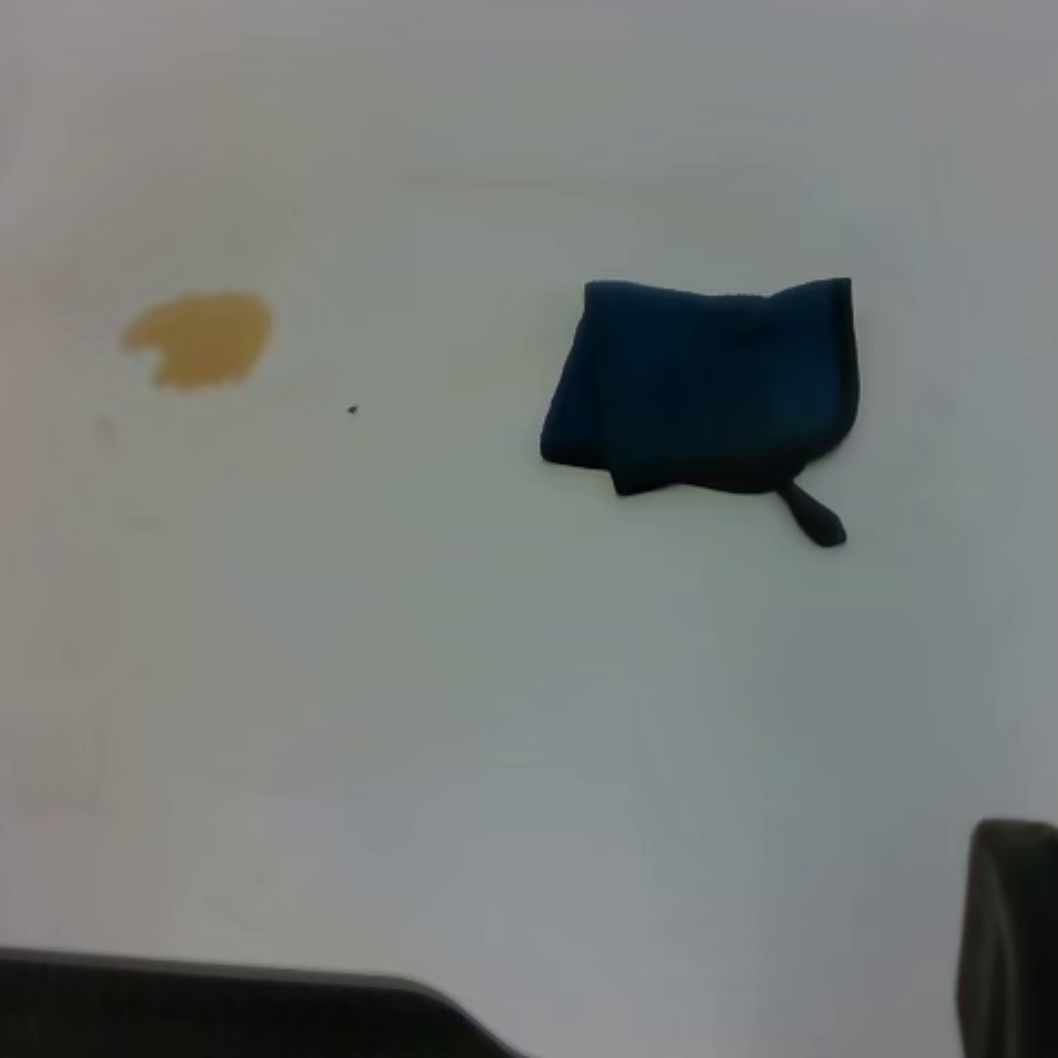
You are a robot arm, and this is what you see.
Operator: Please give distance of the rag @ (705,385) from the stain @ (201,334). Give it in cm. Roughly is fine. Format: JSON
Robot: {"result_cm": 24}
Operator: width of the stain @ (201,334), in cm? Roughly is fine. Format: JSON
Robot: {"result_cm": 7}
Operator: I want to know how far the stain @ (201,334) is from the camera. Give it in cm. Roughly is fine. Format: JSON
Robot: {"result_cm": 64}
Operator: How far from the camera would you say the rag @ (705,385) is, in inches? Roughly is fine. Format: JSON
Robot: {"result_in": 23}
